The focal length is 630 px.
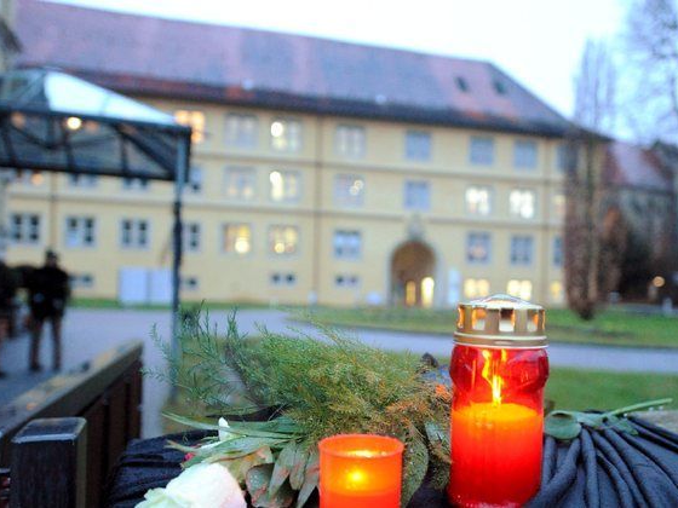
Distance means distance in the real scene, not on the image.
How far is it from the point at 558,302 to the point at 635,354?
23.9 metres

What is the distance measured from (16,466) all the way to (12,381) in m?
7.10

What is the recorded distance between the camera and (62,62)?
1211 inches

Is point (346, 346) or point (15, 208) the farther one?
point (15, 208)

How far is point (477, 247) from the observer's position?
3610 centimetres

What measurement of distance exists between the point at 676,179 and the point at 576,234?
28.4 metres

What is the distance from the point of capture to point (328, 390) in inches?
45.3

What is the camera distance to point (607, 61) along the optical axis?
23486mm

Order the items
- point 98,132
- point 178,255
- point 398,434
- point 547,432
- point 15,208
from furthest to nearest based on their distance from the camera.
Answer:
point 15,208
point 98,132
point 178,255
point 547,432
point 398,434

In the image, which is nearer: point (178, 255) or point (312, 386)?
point (312, 386)

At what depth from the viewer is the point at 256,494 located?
109 centimetres

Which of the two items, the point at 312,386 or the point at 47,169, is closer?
the point at 312,386

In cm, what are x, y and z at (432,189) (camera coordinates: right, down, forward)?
(524, -362, 3531)

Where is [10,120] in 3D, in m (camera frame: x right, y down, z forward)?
(-4.06, -1.65, 7.77)

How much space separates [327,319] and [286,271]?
31.7 m

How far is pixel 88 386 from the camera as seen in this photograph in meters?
2.25

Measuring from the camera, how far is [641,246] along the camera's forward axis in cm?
4410

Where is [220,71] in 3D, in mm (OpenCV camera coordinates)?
(-6177, -9534, 33002)

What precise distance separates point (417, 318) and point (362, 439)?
2222cm

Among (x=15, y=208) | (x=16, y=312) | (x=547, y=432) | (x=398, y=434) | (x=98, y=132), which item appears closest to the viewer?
(x=398, y=434)

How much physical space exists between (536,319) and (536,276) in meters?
37.3

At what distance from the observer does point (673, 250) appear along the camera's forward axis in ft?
148

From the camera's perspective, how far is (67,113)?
5.43 meters
